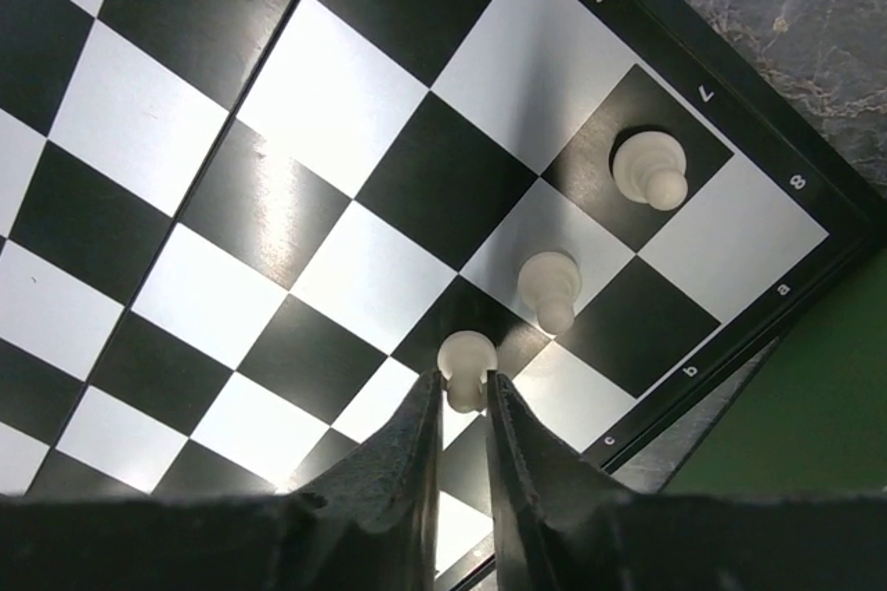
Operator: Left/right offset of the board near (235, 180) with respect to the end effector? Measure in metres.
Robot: Left: 0.054 m
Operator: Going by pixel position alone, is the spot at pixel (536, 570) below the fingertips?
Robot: Yes
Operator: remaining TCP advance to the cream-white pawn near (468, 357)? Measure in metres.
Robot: About 0.009 m
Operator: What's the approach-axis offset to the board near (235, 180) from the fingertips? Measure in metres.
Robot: About 0.034 m
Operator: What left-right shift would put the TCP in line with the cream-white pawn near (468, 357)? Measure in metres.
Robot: Right: 0.001 m
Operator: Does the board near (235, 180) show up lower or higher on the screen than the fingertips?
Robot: Higher
